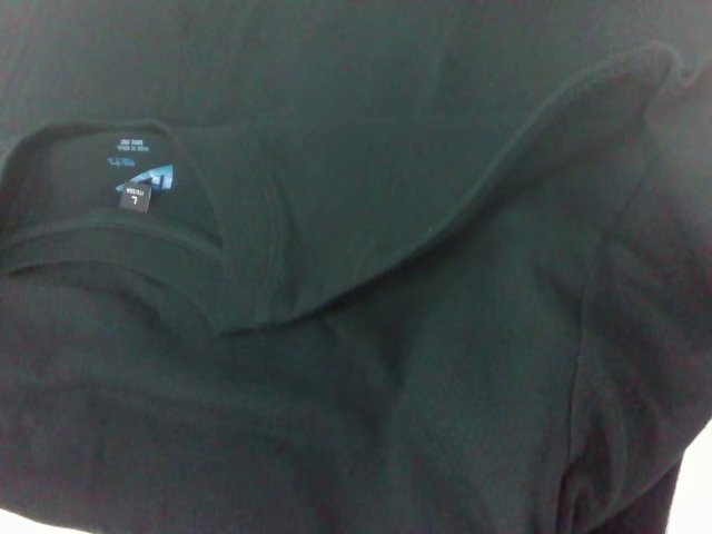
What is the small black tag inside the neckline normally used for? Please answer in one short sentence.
It is normally used to indicate the size of the garment.
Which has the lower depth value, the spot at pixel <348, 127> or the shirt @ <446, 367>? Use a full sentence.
Measured from the camera, the closer of the spot at pixel <348, 127> and the shirt @ <446, 367> is the shirt @ <446, 367>.
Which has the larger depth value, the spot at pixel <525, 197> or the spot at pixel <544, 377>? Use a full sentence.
Out of the spot at pixel <525, 197> and the spot at pixel <544, 377>, the one further from the camera is the spot at pixel <525, 197>.
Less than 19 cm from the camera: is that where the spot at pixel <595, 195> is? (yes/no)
no
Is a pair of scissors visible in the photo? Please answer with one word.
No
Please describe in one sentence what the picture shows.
The picture shows a close view of a dark shirt with a round neckline, a small black size tag and blue printing inside the collar, lying on a white surface.
